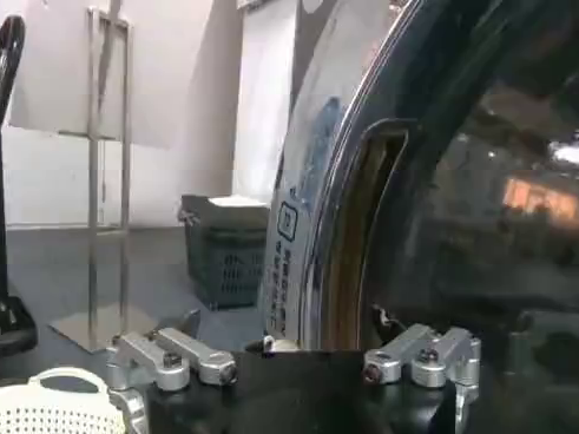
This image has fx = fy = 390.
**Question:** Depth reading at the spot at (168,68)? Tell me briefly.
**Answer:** Roughly 4.5 feet.

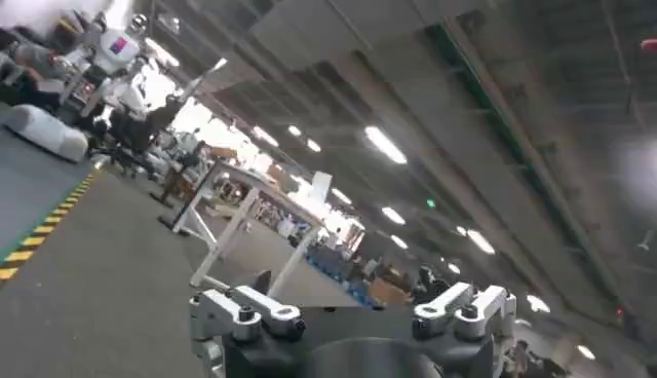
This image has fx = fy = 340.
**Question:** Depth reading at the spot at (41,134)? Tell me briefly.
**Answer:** Roughly 9.2 feet.

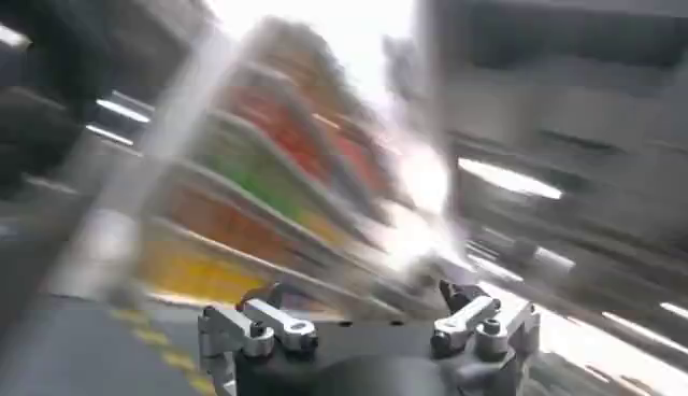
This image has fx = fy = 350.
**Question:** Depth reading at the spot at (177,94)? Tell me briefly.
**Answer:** Roughly 3.0 feet.

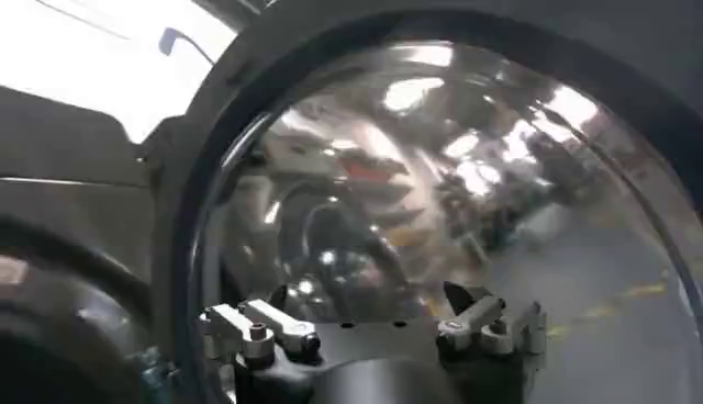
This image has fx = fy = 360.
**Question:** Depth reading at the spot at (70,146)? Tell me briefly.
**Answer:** Roughly 1.6 feet.

